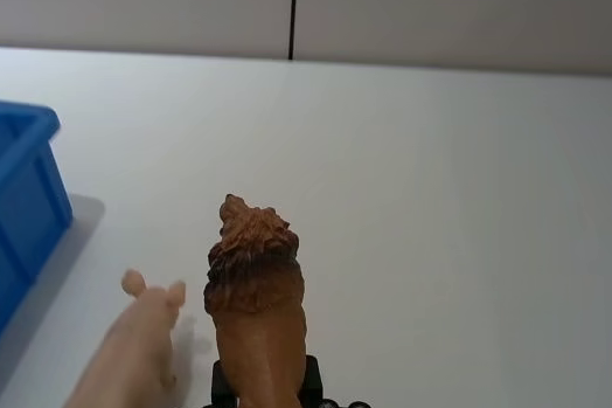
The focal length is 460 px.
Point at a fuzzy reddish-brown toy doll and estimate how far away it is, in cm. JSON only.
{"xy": [256, 315], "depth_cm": 14.5}
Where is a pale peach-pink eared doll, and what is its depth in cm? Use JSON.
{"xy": [119, 402], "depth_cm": 16.4}
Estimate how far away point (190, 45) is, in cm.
47.0
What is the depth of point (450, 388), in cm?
22.7
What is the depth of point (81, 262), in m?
0.28
